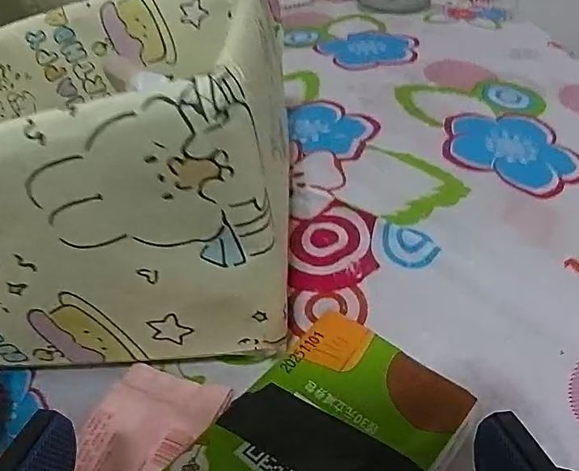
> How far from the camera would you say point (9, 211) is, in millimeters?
About 115 mm.
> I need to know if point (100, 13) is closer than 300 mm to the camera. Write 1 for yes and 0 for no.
1
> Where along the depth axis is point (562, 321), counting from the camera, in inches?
Somewhere near 6.2 in.
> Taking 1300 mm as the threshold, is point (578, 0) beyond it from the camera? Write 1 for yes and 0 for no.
0
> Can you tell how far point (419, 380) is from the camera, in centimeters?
12.4 cm from the camera.
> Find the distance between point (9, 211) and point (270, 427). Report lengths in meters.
Looks like 0.087 m.
